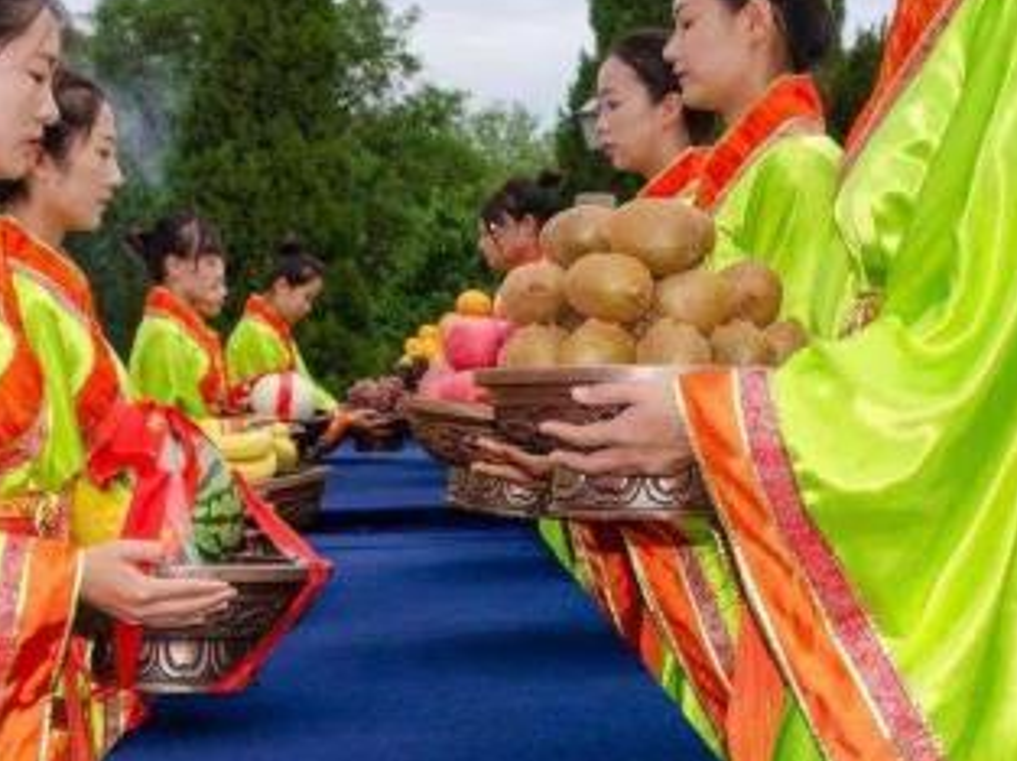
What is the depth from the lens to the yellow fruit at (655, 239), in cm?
188.3
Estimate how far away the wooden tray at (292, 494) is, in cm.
491.0
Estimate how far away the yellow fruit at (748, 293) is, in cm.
184.2
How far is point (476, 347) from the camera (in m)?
3.13
